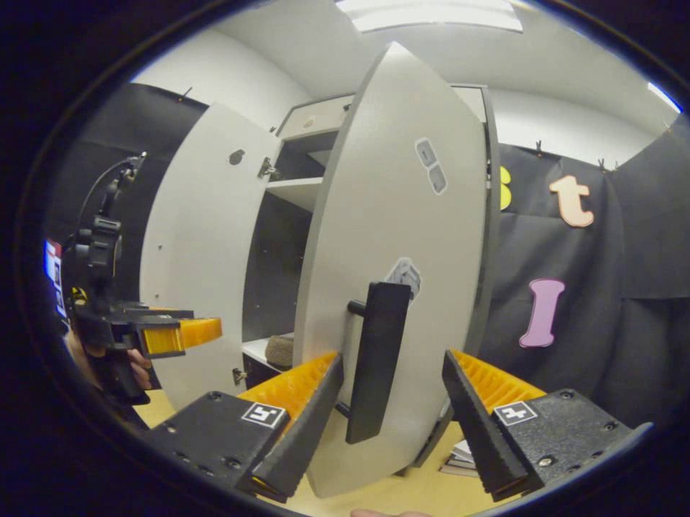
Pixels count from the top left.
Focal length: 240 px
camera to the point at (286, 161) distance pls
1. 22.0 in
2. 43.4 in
1
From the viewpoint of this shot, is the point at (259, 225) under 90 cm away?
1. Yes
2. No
1
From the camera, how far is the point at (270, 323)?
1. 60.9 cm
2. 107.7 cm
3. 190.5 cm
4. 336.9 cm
1
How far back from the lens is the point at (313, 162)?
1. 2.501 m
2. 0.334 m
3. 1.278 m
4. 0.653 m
4
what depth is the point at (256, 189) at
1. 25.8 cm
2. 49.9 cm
2
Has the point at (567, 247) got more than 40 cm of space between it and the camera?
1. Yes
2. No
1
